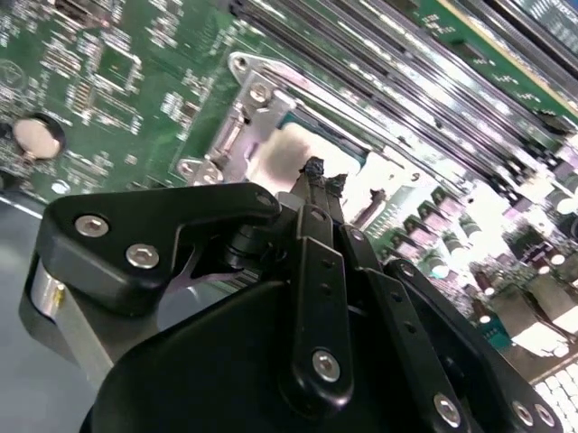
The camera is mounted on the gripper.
- Which is farther from the spot the photo was taken from, pixel (32, 358) or pixel (388, 299)?
a: pixel (32, 358) b: pixel (388, 299)
- a
- What's the distance between pixel (528, 253) and pixel (198, 304)?
a: 8.0 cm b: 37.6 cm c: 17.4 cm
- c
- Along the viewing direction, how far away is pixel (294, 75)?
a: 28.7 cm b: 14.7 cm
- b
- Is pixel (528, 253) more than 10 cm from where the picture was taken?
a: No b: Yes
- b
- Tell me how far into the scene pixel (67, 89) sits, measured from the camera.
a: 9.7 cm b: 15.8 cm
- b
- Tell me the distance from the viewpoint to pixel (198, 304).
a: 11.0 cm b: 6.1 cm c: 19.8 cm
- c
- Judging from the image, how far is pixel (388, 299) from pixel (337, 185)?
a: 3.5 cm b: 7.5 cm c: 16.2 cm
- b
